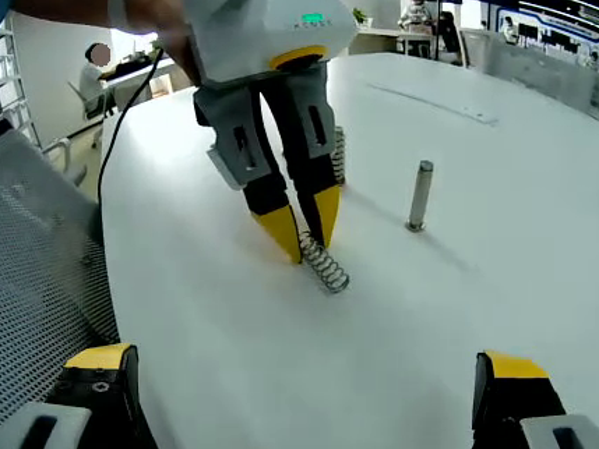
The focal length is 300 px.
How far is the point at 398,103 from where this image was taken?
19.44 inches

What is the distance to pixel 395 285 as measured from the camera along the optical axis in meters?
0.19

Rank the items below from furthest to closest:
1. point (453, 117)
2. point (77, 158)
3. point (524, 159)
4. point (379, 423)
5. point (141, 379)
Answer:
point (77, 158) > point (453, 117) > point (524, 159) > point (141, 379) > point (379, 423)

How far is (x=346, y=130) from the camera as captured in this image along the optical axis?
40.3 centimetres

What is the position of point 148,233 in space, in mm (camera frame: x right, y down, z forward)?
(-141, 10, 253)

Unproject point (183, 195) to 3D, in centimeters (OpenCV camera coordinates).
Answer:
(-12.3, -3.0, 29.8)

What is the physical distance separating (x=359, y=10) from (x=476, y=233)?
4.56 metres

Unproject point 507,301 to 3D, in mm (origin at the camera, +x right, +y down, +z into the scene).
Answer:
(145, 56, 165)

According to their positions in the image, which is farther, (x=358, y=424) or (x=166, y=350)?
(x=166, y=350)

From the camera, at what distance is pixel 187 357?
15.7 cm

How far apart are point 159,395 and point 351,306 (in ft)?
0.43

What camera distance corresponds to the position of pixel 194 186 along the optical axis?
312 mm

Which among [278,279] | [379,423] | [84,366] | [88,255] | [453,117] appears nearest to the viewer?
[84,366]

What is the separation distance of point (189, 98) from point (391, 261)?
2.192ft

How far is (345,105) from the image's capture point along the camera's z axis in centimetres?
49.6

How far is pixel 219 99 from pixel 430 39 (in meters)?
4.14

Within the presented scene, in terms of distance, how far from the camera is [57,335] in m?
0.16

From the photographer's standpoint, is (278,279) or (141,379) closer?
(141,379)

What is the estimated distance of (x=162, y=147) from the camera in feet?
1.36

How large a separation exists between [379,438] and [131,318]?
0.571ft

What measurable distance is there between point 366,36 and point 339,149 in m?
3.91

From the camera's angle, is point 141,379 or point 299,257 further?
point 299,257

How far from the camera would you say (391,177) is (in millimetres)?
296
